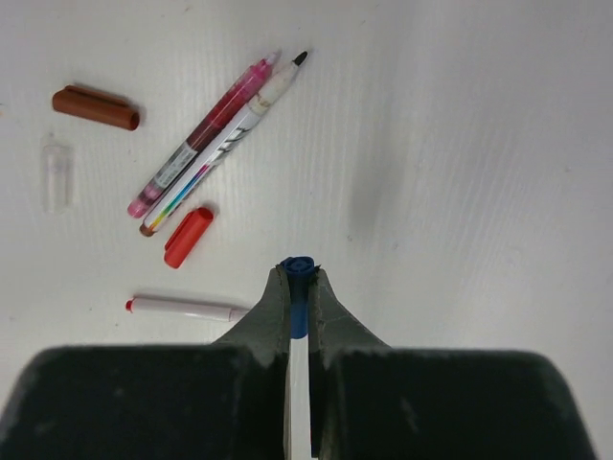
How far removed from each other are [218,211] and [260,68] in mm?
81

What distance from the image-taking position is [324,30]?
16.6 centimetres

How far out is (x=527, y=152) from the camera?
177 mm

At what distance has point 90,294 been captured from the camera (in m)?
0.25

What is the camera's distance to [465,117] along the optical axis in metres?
0.17

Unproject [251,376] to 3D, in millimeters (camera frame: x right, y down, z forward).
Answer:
(-6, 16, 41)

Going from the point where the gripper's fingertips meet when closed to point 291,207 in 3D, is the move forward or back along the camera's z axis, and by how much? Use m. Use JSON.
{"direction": "forward", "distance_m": 0.056}

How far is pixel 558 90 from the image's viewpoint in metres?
0.16

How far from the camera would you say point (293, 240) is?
0.703 ft

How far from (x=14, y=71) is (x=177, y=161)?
0.10m

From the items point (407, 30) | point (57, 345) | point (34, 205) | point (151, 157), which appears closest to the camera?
point (407, 30)

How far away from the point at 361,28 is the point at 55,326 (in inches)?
11.23

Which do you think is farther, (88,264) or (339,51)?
(88,264)

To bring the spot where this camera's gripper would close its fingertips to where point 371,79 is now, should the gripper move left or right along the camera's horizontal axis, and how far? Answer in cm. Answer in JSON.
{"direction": "right", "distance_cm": 3.2}

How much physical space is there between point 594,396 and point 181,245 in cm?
27.2

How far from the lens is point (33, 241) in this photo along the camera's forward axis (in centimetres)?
24.1

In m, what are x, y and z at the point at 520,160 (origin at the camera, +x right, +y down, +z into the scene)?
(0.103, -0.034, 0.179)

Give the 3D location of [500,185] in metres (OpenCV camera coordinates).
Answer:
(0.097, -0.023, 0.185)

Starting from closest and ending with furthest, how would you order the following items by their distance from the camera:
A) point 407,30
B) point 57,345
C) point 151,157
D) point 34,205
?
1. point 407,30
2. point 151,157
3. point 34,205
4. point 57,345

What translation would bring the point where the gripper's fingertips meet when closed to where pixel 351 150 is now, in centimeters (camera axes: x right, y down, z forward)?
(2.5, -5.7, 3.8)

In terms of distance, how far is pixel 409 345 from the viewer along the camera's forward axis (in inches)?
9.30

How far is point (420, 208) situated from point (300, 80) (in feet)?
0.29

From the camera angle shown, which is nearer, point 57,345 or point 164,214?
point 164,214

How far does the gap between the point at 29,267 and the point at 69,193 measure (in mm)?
73

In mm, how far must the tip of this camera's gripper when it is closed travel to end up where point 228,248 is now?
86

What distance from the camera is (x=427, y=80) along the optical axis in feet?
0.56

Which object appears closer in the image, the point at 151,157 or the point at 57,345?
the point at 151,157
